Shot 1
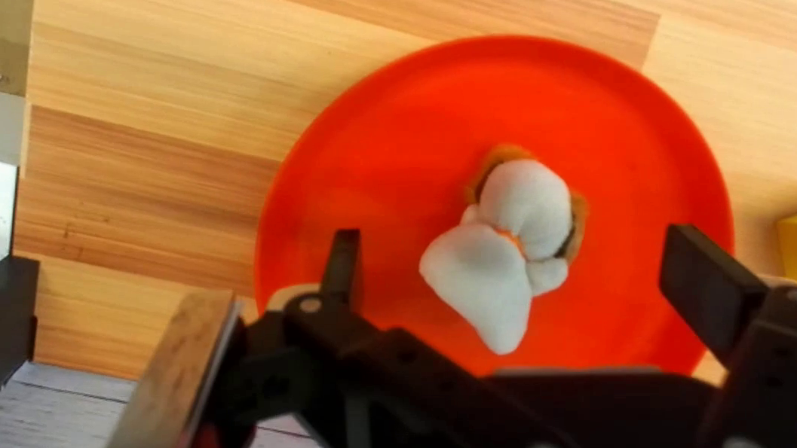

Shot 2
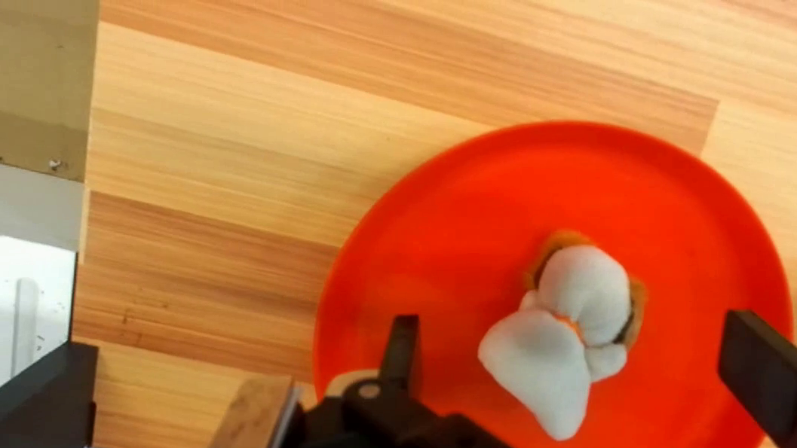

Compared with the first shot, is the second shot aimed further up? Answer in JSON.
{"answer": "yes"}
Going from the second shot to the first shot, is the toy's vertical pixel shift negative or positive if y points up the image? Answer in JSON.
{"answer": "positive"}
